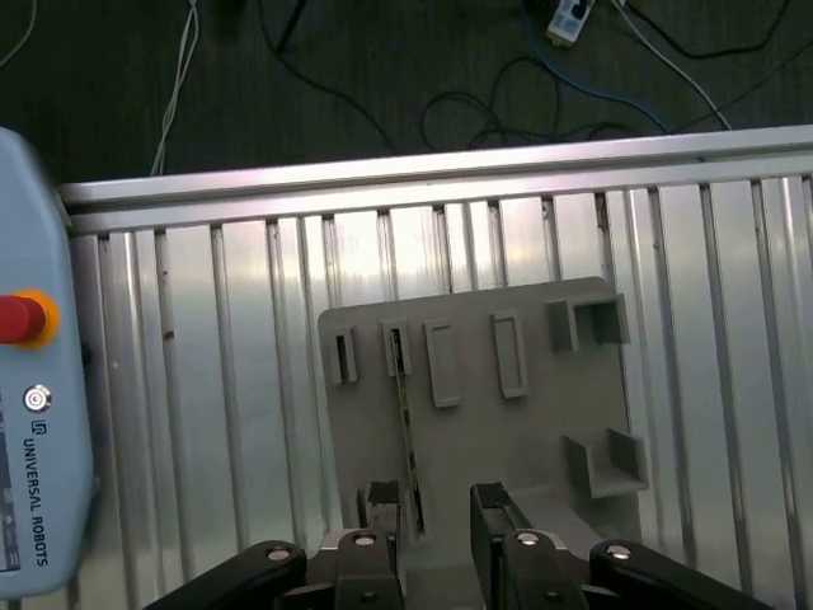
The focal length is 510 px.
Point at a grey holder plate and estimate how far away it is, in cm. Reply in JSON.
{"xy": [534, 433], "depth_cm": 35.2}
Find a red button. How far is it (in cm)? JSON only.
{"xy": [26, 319], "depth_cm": 29.1}
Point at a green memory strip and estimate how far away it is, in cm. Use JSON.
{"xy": [407, 433], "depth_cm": 34.3}
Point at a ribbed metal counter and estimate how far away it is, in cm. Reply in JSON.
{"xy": [192, 383], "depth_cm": 35.2}
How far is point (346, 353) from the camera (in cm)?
33.6
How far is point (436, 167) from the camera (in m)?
0.361
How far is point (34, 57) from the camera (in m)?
1.173
